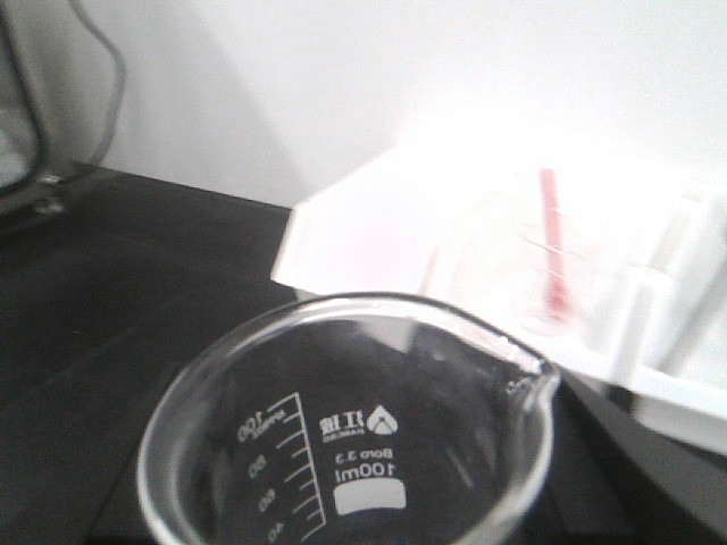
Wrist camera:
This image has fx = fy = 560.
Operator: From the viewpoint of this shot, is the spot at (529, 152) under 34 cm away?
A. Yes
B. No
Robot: B
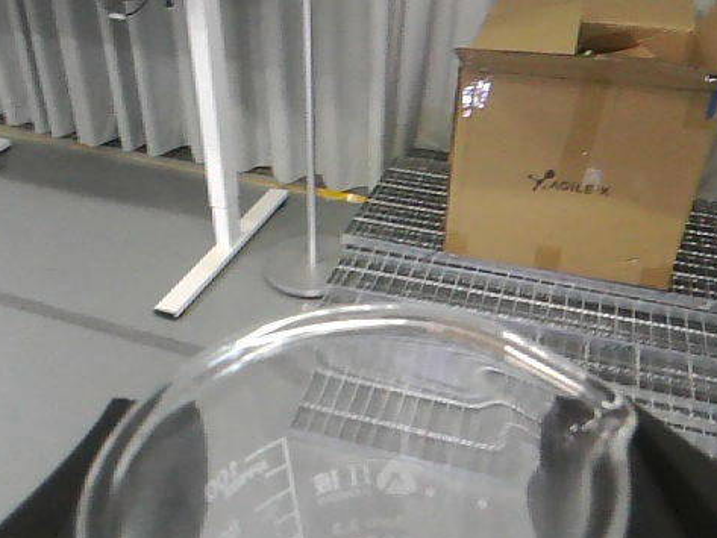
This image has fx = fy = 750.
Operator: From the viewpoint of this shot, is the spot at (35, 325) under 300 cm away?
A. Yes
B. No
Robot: A
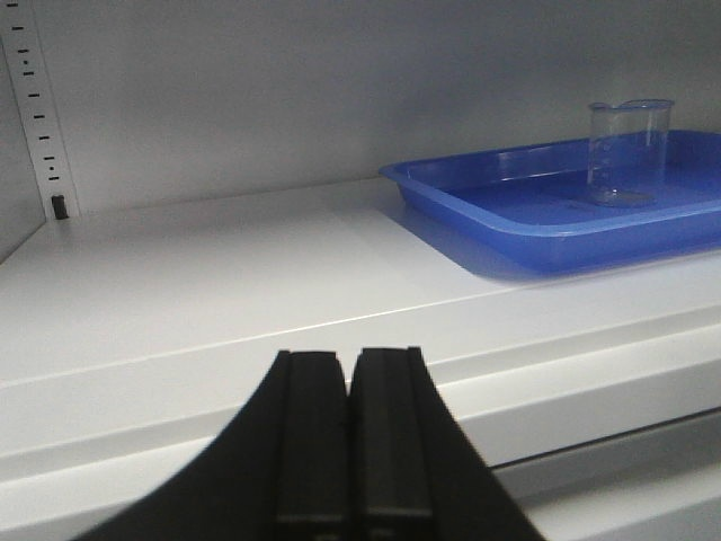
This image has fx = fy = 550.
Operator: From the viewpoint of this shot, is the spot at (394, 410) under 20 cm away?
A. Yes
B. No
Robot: A
